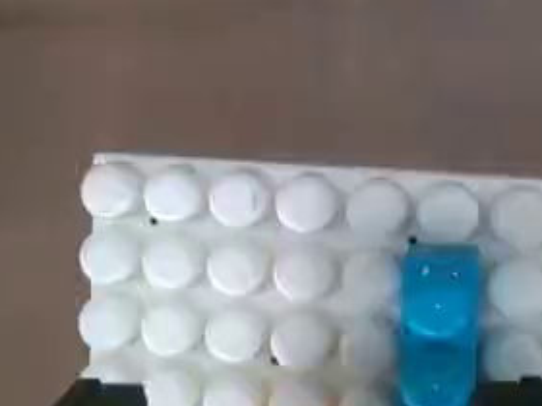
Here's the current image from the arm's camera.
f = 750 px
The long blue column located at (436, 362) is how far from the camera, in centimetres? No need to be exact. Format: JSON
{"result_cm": 30}
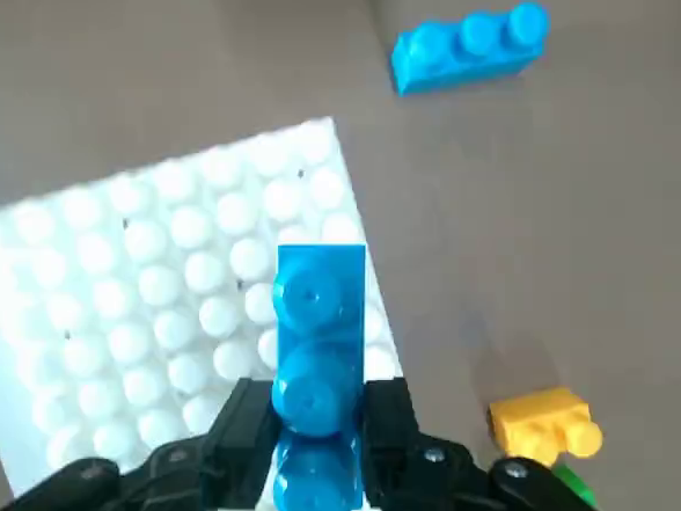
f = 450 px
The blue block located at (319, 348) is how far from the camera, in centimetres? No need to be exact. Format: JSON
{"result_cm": 13}
